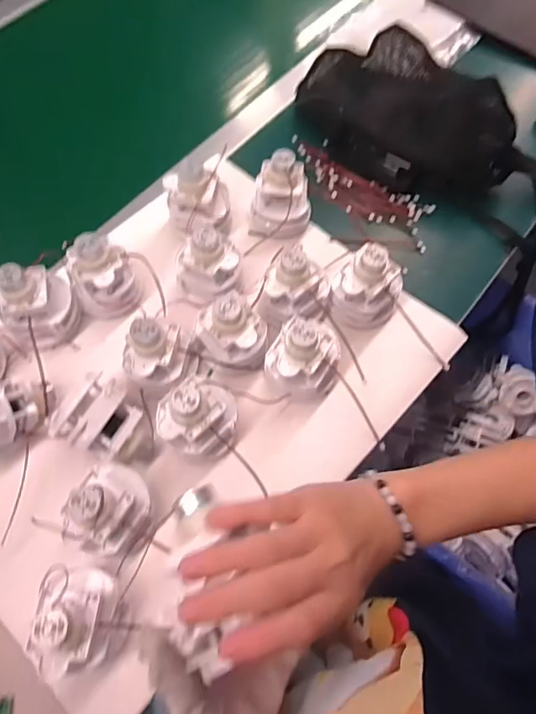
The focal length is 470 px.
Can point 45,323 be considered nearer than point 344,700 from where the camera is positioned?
No

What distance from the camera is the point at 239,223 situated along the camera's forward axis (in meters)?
0.55

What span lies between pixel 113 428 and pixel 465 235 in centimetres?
44.4

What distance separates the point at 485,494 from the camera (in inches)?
11.15

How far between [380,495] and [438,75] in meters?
0.47

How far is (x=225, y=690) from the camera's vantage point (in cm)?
25.8

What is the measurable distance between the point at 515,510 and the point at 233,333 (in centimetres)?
25.5

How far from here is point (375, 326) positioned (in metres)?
0.49

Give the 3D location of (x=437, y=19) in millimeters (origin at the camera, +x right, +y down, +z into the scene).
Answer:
(242, -482, 672)

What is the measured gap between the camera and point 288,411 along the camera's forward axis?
459 millimetres

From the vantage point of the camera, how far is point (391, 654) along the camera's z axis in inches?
11.86

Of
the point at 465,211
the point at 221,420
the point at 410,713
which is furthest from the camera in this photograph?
the point at 465,211

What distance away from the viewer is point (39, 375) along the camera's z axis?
1.452 feet

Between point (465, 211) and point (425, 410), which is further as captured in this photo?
point (425, 410)

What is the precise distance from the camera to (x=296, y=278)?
44.0 centimetres

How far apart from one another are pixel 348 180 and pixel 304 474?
1.156ft

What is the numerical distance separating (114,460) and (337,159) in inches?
17.22

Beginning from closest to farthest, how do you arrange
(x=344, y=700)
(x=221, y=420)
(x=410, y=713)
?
(x=410, y=713)
(x=344, y=700)
(x=221, y=420)

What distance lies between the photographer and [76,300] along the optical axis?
1.584 feet

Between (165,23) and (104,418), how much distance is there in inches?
32.62

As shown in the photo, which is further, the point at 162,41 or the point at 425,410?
the point at 162,41

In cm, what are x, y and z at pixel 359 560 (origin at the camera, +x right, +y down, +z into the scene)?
(4.7, 10.5, 24.2)

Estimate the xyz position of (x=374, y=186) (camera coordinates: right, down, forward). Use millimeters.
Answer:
(128, -205, 565)
